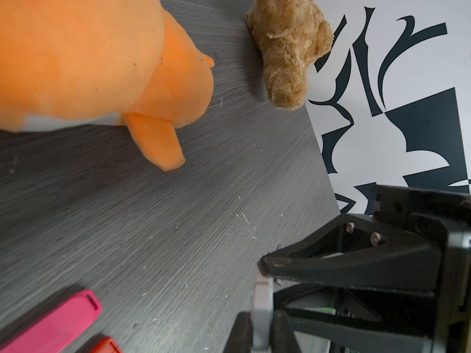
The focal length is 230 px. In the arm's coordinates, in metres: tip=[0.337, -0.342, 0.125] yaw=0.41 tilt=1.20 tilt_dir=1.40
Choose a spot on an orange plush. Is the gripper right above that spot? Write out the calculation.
Orange plush: pixel (29, 64)
Spot straight below the gripper: (125, 319)
Gap right in the image: about -0.089 m
Gap up in the image: about 0.074 m
Image right, in the arm's axes = (cos(yaw), sin(yaw)) = (cos(0.41), sin(0.41)) = (0.917, 0.399)
Image up, in the arm's axes = (-sin(yaw), cos(yaw)) = (-0.399, 0.917)
Move = gap right * image right + gap up * image up = -0.089 * (0.917, 0.399) + 0.074 * (-0.399, 0.917) = (-0.111, 0.032) m
Goal = tip + move = (0.337, -0.342) + (-0.111, 0.032) = (0.226, -0.310) m
Distance to move = sqrt((-0.111)^2 + 0.032^2) = 0.116 m
Lined up (within 0.02 m)? 0.116 >= 0.02, so no
